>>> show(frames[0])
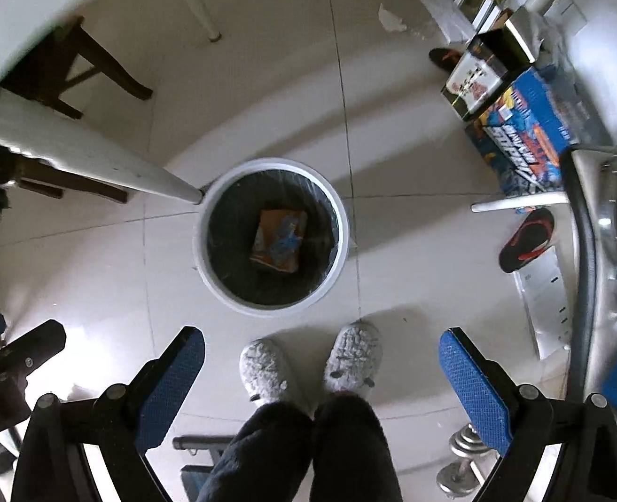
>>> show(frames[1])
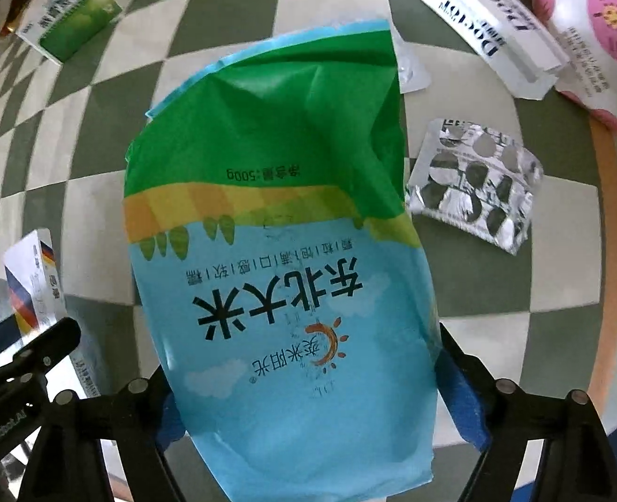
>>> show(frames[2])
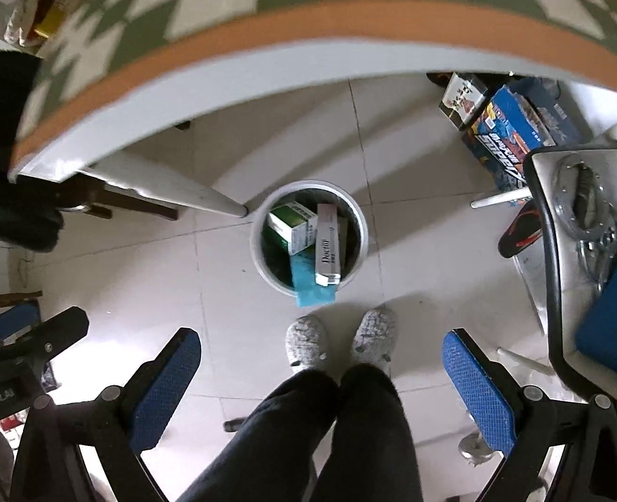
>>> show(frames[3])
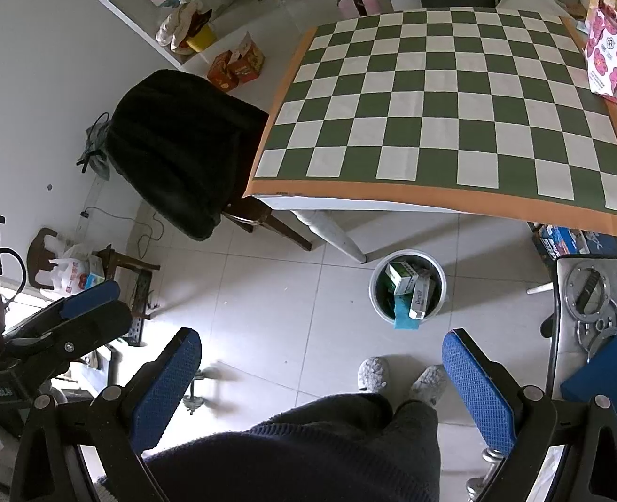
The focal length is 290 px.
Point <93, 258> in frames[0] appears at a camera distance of 76.1 cm.
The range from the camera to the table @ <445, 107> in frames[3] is 49.2 cm.
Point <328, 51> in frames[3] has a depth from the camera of 70.6 cm.
